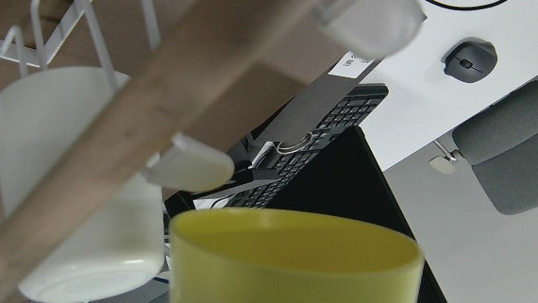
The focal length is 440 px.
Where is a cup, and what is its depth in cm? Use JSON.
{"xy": [278, 290], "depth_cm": 8.4}
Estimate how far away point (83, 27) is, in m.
0.270
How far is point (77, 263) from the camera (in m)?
0.154
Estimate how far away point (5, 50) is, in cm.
25.0
